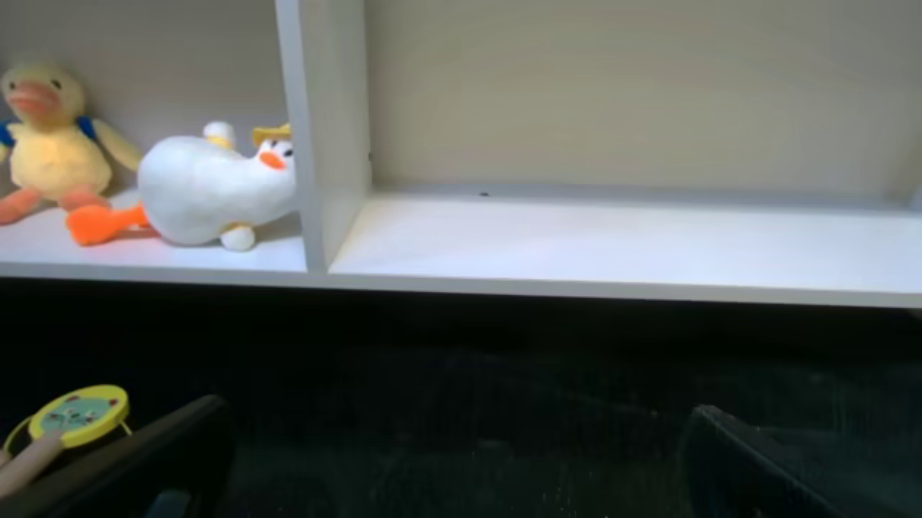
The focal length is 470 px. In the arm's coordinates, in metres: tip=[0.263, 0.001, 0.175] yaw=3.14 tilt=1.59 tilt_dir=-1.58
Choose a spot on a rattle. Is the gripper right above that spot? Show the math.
Rattle: at (71, 417)
Spot straight below the gripper: below the picture
Gap right in the picture ≈ -0.239 m
Gap up in the picture ≈ 0.135 m
Picture right, in the arm's axes = (cos(yaw), sin(yaw)) = (cos(3.14), sin(3.14)) = (-1.000, 0.002)
Picture up, in the arm's axes = (-sin(yaw), cos(yaw)) = (-0.002, -1.000)
Move = gap right · picture right + gap up · picture up = -0.239 · (-1.000, 0.002) + 0.135 · (-0.002, -1.000) = (0.239, -0.135) m
New position = tip + move = (0.263, 0.001) + (0.239, -0.135) = (0.502, -0.134) m
Length of the move = √(0.239² + (-0.135)²) = 0.274 m
Lined up (within 0.02 m)? 0.274 ≥ 0.02, so no
